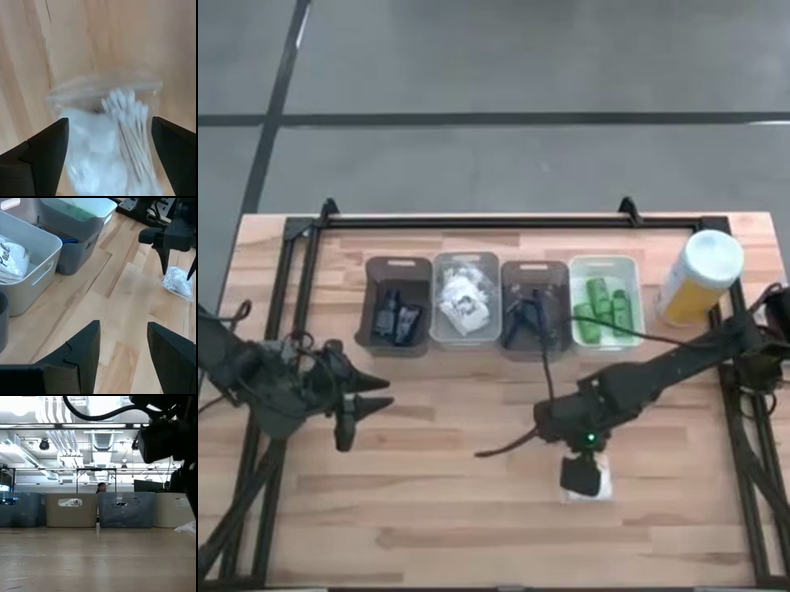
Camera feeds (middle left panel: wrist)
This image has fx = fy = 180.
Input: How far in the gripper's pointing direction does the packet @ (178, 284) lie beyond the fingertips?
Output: ~0.32 meters.
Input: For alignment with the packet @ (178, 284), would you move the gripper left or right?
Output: Right.
